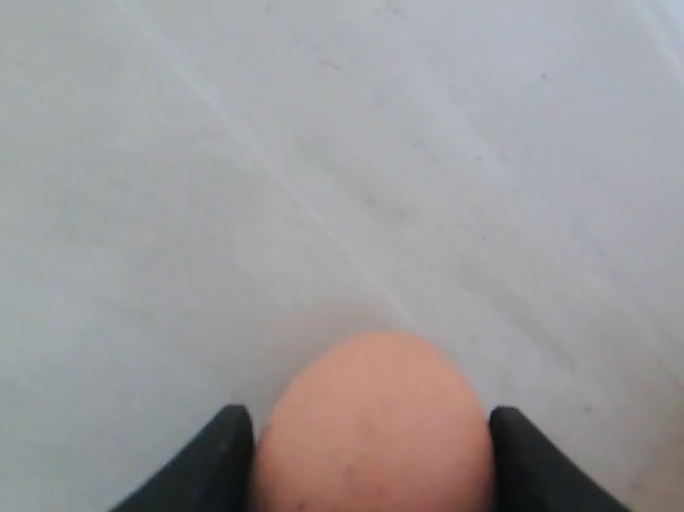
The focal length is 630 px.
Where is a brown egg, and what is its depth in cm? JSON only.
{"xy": [371, 499], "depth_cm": 8.7}
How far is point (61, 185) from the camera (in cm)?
11.9
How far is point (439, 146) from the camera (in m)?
0.137
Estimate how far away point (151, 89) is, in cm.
12.2
